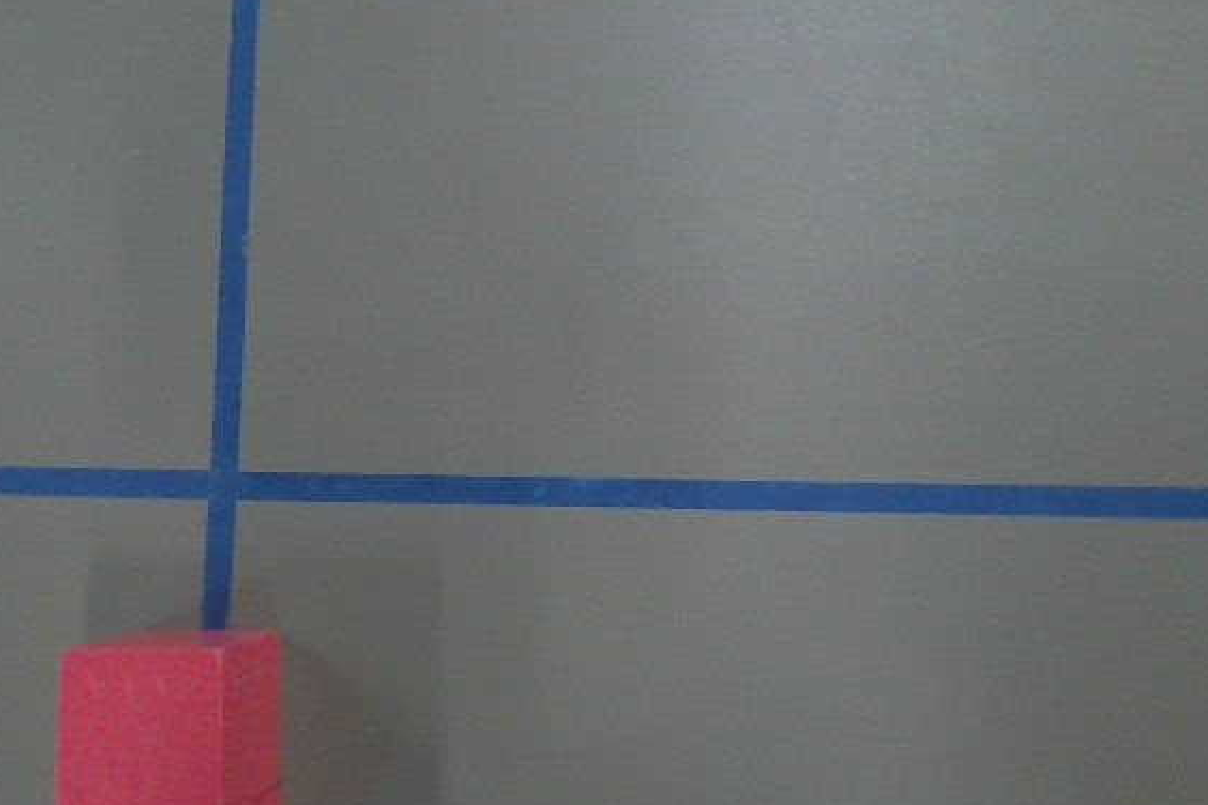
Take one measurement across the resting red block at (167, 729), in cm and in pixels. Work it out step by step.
True span ≈ 6.6 cm
Endpoints: (59, 729), (277, 729)
Apparent span = 277 − 59 = 218 px
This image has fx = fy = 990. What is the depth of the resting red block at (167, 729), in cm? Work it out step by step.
Distance from the camera = focal length × true span ÷ apparent span = 990 × 6.6 ÷ 218 = 30.0 cm
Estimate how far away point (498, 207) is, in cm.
34.6
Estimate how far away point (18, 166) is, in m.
0.362
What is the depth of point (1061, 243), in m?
0.329
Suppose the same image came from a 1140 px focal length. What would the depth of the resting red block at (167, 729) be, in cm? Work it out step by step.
Distance from the camera = focal length × true span ÷ apparent span = 1140 × 6.6 ÷ 218 = 34.5 cm
